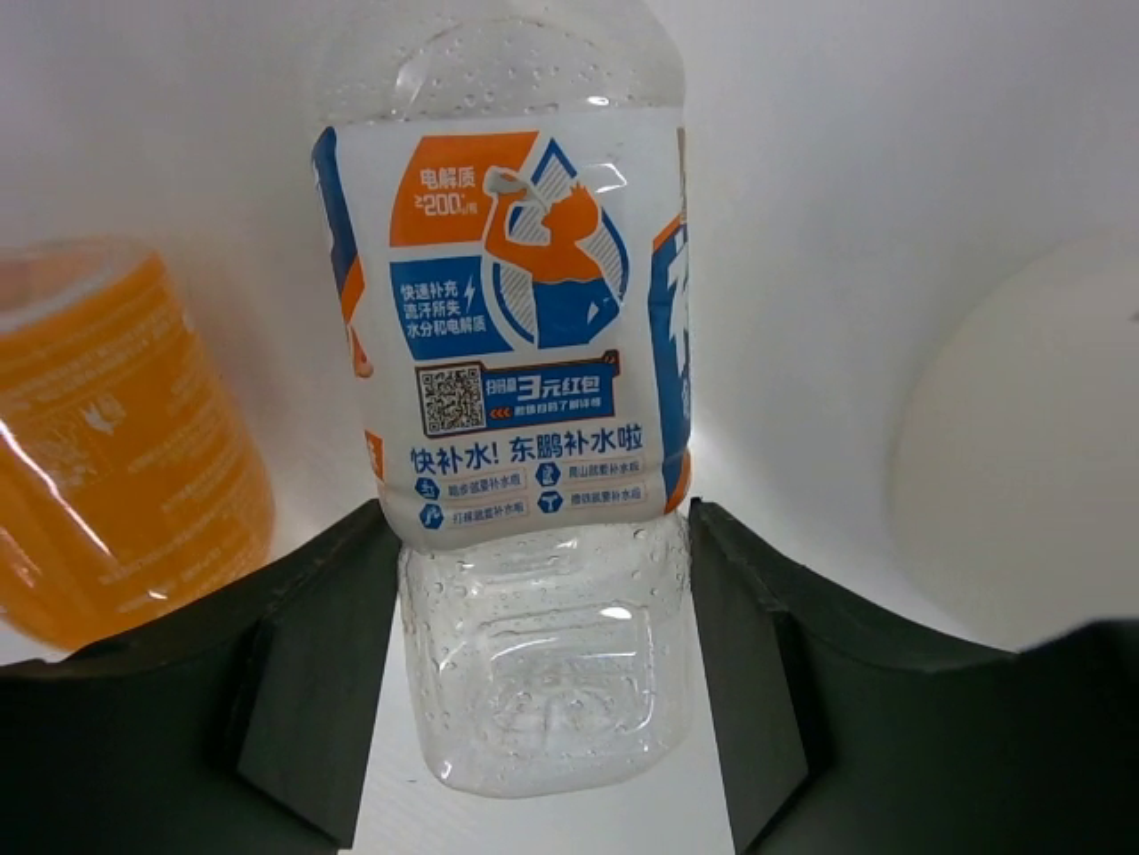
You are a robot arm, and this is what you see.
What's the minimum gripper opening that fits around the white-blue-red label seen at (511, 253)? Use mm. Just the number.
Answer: 60
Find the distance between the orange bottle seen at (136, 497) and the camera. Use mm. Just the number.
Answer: 133
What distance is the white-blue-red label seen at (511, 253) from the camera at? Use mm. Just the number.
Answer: 115
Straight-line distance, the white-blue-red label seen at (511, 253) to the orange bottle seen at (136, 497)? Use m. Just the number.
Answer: 0.087
